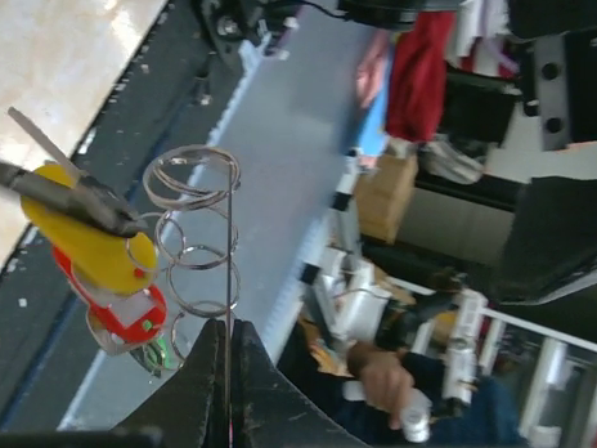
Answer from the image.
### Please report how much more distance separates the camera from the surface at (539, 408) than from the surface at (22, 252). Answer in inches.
113.4 inches.

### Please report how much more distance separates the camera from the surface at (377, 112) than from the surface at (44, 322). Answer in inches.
19.7 inches.

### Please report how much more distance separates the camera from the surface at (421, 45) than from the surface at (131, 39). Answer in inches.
17.8 inches.

